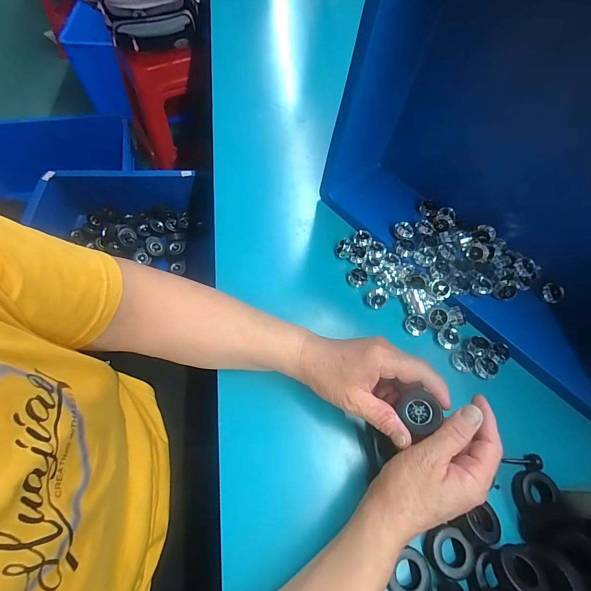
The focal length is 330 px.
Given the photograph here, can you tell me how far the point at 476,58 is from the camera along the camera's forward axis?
39.3 cm

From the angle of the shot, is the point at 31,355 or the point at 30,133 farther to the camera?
the point at 30,133

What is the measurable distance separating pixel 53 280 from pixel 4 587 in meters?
0.18

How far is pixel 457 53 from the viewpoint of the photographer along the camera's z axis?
1.301 feet

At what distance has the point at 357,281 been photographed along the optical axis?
41.1 centimetres

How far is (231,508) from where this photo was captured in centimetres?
30.5

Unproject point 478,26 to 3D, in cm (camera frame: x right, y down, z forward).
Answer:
(20.3, -29.8, 36.4)

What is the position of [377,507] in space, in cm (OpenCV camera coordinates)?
(6.3, 16.3, 25.3)

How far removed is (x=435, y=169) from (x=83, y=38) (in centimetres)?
190.9

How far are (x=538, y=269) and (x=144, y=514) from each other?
547mm

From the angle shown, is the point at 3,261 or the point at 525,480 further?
the point at 525,480

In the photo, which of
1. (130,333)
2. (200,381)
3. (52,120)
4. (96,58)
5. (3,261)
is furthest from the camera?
(96,58)

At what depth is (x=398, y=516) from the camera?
0.24 m

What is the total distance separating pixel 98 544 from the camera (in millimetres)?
250

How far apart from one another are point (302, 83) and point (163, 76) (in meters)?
0.56

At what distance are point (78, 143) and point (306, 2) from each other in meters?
1.10

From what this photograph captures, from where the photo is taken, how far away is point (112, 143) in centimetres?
142.2

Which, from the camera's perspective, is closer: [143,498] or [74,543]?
[74,543]

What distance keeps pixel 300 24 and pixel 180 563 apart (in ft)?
4.80

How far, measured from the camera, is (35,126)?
4.660ft

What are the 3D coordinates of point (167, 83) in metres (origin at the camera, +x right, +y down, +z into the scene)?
(-0.474, -0.786, 1.218)

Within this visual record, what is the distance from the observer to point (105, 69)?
63.01 inches

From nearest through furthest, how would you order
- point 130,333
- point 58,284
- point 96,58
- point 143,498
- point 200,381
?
point 58,284 → point 130,333 → point 143,498 → point 200,381 → point 96,58
